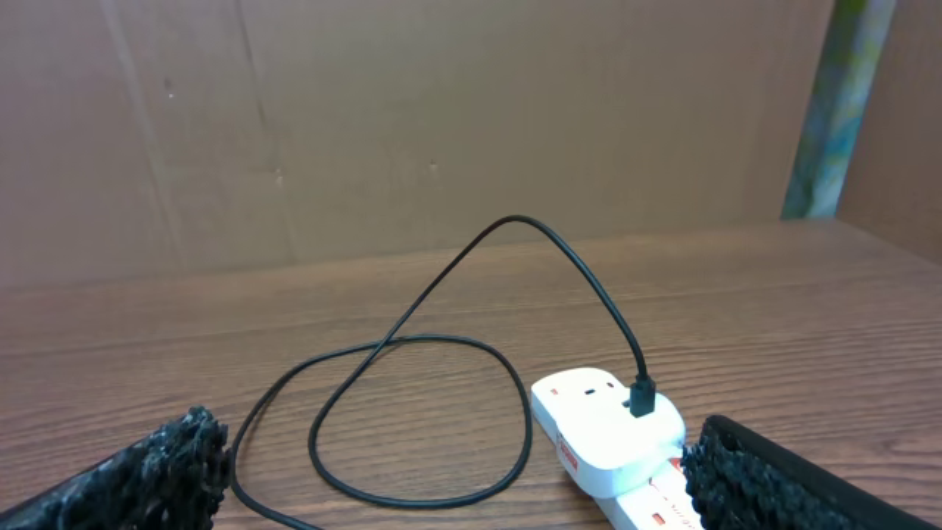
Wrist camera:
The remaining forward travel before the fingers are even with the white adapter seen at 615,448 is 0.122 meters.
In the plane normal to the approach direction, the tool must move to align with the white adapter seen at 615,448 by 0.080 meters right and 0.127 meters down.
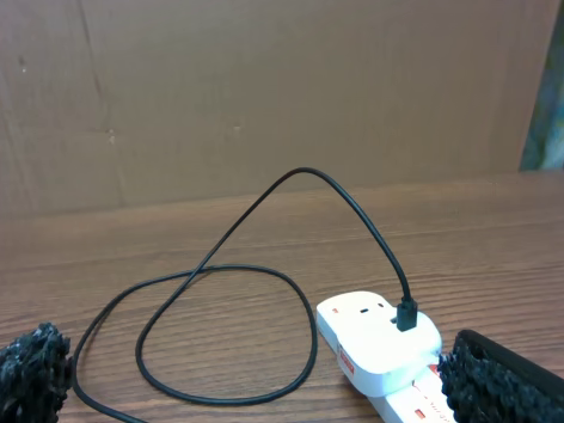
The remaining forward travel before the fingers are even with the white adapter seen at 385,356 is 0.122 meters.
In the plane normal to the approach direction, the tool must move to align with the white adapter seen at 385,356 by 0.080 meters right and 0.127 meters down.
